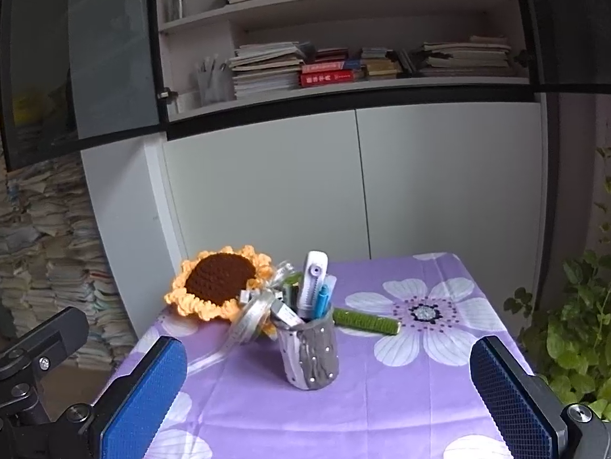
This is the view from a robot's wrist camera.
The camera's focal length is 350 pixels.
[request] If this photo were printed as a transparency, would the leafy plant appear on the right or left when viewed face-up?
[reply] right
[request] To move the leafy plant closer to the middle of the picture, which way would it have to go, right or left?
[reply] left
